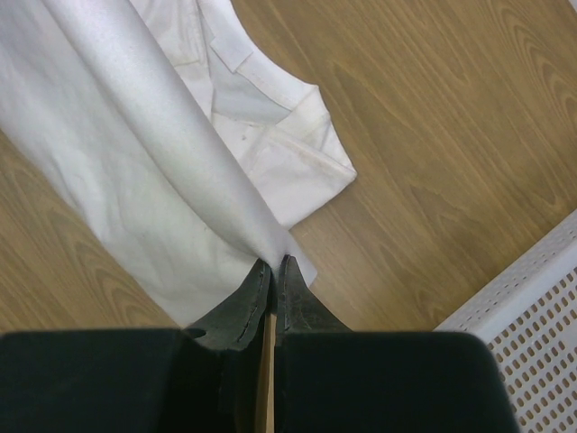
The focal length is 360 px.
**Which of the two, pixel [444, 104] or pixel [257, 197], is further from the camera?**
pixel [444, 104]

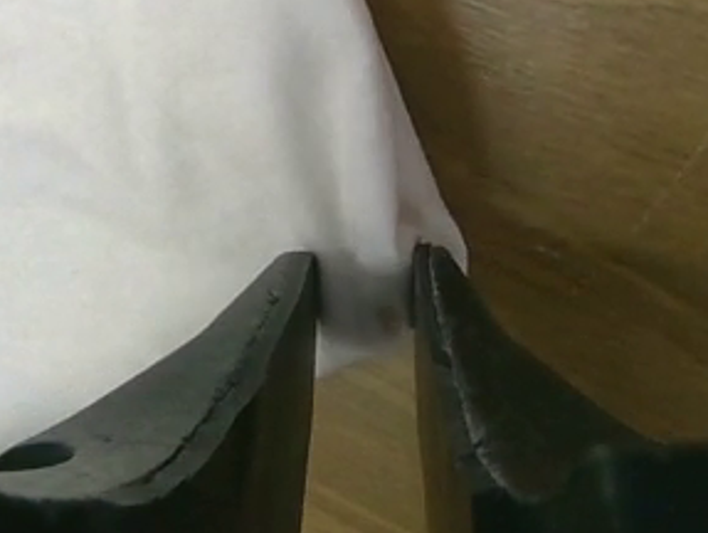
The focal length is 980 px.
**Which of the two, pixel [314, 428] or pixel [694, 393], is further from the camera?**
pixel [694, 393]

